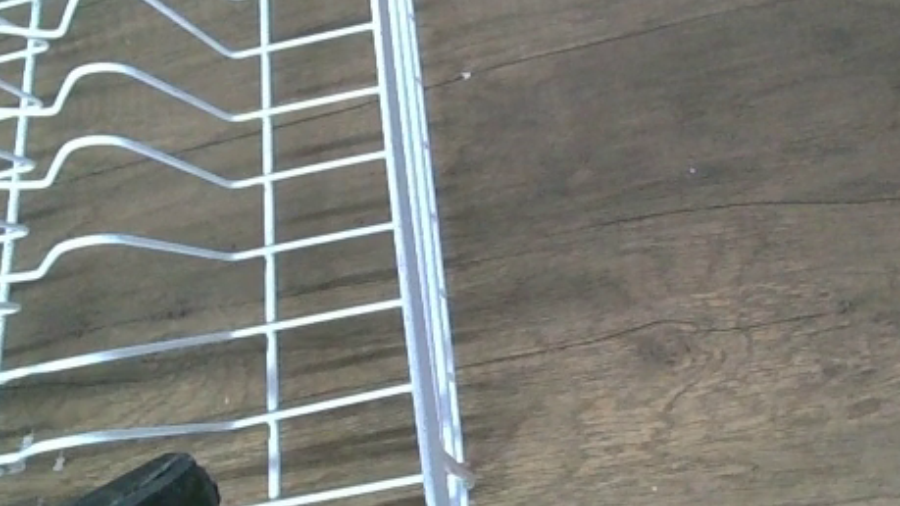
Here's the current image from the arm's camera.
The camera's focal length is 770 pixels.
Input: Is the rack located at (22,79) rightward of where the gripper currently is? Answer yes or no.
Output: no
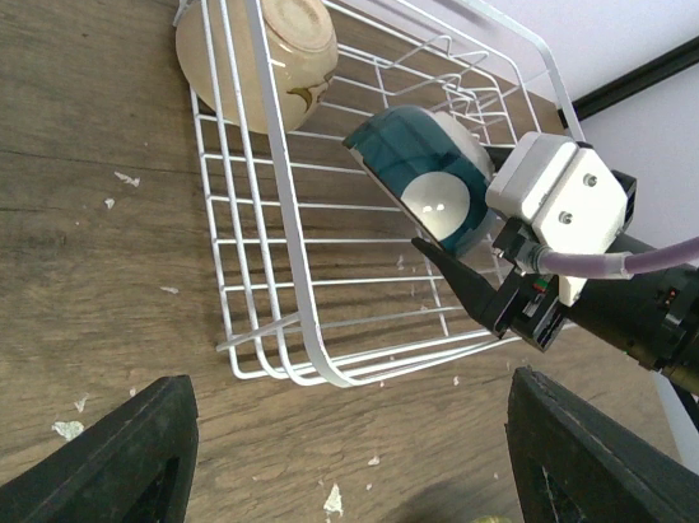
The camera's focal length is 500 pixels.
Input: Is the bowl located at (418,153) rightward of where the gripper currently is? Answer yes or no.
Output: yes
